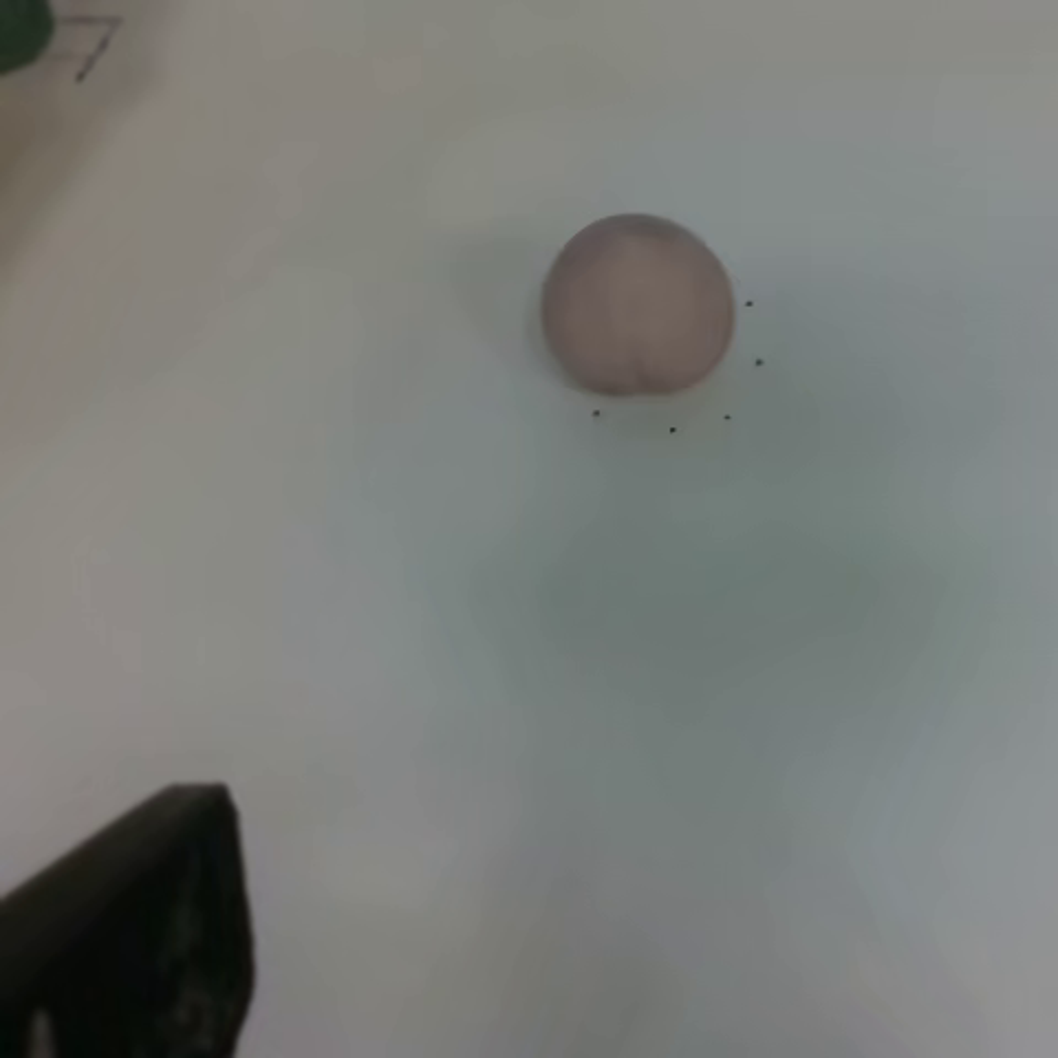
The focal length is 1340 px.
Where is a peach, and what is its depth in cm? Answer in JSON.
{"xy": [635, 300], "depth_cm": 44.8}
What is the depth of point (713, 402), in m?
0.488
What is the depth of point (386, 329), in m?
0.516
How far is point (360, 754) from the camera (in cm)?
40.2
